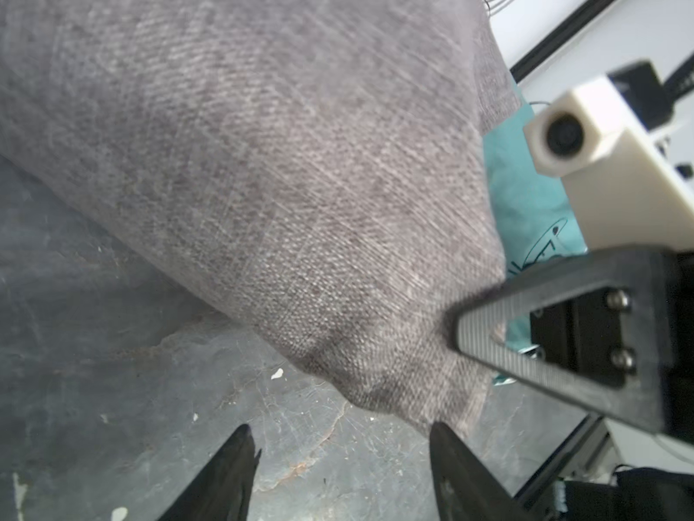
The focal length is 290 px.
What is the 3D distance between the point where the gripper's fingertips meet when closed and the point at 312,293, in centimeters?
4.2

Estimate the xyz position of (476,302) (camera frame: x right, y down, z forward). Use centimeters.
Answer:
(5.0, 1.5, 11.2)

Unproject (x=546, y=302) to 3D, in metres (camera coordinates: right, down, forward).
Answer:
(0.076, 0.015, 0.113)

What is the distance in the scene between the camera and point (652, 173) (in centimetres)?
12.1

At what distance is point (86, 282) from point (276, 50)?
0.187 m

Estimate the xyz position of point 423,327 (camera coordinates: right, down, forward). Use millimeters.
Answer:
(28, 23, 106)

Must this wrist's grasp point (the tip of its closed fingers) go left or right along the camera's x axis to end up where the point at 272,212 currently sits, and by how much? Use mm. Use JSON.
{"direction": "left", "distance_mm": 21}

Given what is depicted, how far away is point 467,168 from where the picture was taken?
98 mm

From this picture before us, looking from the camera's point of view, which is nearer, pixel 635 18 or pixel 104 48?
pixel 104 48

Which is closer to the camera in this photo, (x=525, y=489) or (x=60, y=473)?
(x=60, y=473)

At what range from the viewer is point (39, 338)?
0.158 meters

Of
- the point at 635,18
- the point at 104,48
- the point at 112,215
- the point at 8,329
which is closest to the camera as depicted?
the point at 104,48

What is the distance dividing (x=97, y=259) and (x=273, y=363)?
0.137 metres

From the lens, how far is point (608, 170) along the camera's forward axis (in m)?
0.134

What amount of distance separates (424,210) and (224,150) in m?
0.063

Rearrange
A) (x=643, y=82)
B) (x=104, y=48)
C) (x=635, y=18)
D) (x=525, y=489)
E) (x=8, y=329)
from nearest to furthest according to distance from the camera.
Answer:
(x=104, y=48) < (x=643, y=82) < (x=8, y=329) < (x=525, y=489) < (x=635, y=18)

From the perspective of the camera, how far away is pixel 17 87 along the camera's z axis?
0.082m

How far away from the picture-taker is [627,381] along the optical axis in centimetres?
11.2

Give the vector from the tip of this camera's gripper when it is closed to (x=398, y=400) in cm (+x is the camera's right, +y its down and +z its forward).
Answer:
(2.1, -0.1, 1.5)

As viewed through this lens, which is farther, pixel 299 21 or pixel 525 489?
pixel 525 489

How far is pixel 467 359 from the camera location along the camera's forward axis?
11.5cm

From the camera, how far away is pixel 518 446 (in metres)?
0.401

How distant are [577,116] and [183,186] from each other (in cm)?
15.8

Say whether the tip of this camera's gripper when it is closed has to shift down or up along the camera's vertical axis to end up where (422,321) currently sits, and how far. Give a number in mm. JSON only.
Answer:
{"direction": "up", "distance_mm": 30}

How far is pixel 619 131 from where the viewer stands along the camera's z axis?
0.124 metres

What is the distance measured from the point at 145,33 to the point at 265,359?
0.201 meters

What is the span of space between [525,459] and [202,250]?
490 millimetres
